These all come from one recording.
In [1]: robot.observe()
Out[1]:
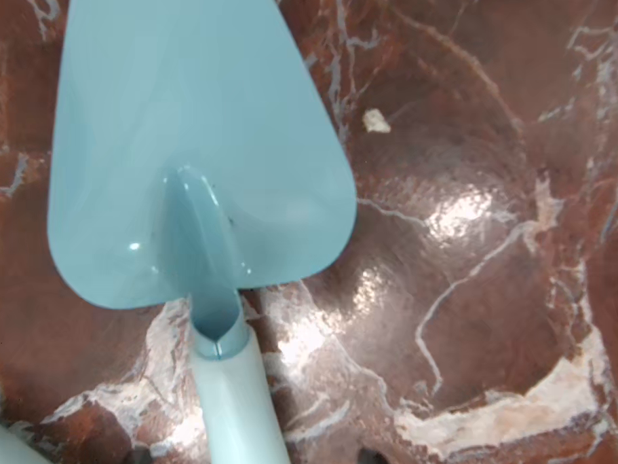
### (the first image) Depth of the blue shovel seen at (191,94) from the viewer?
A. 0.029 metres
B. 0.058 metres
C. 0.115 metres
C. 0.115 metres

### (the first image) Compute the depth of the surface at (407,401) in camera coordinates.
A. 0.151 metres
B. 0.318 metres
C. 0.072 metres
A. 0.151 metres

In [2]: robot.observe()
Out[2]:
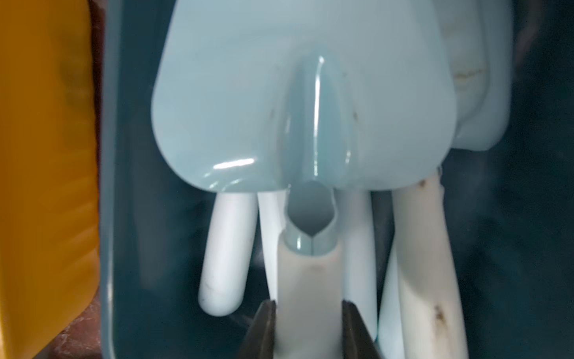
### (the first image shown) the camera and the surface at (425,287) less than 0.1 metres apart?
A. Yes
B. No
B. No

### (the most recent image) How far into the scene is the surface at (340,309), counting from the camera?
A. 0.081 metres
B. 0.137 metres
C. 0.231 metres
A. 0.081 metres

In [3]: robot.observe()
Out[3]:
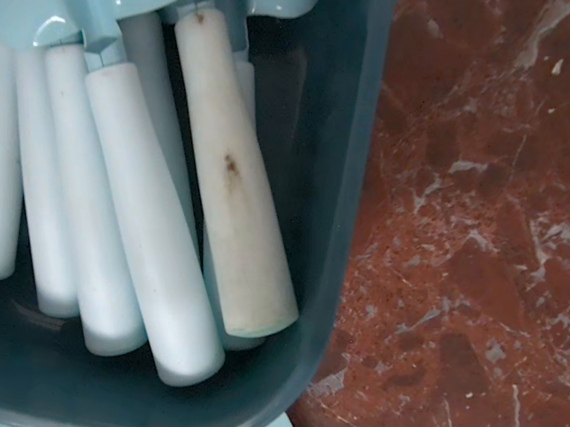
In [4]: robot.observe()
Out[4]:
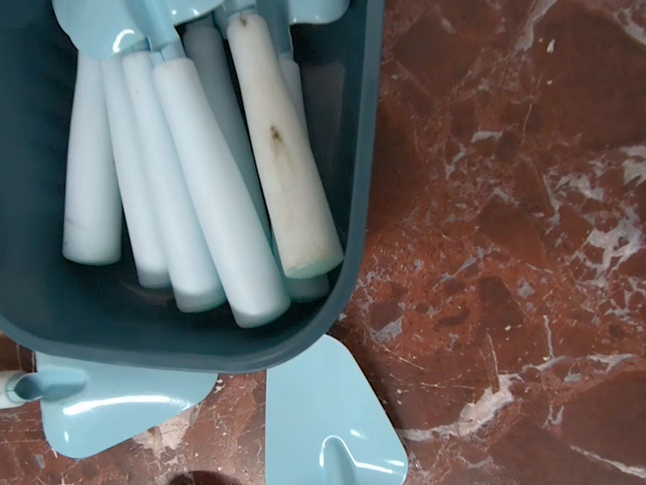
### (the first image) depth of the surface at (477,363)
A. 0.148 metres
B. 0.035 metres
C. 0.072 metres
A. 0.148 metres

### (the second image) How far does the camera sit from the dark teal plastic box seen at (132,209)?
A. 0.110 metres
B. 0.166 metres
A. 0.110 metres

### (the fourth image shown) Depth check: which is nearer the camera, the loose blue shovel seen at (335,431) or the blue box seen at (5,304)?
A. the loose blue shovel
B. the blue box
B. the blue box

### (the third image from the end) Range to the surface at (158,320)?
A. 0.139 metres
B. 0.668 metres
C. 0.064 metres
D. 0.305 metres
A. 0.139 metres

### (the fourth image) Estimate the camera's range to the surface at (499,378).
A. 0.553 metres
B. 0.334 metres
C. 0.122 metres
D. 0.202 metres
D. 0.202 metres

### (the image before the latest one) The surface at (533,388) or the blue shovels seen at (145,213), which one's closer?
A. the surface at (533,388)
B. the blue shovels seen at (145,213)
B. the blue shovels seen at (145,213)

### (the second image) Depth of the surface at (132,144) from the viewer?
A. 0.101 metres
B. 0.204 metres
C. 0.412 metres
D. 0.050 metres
A. 0.101 metres

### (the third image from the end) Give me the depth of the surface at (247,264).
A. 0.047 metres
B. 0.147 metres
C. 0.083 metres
B. 0.147 metres

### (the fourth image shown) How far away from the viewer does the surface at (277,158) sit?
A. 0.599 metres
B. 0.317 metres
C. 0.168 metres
C. 0.168 metres

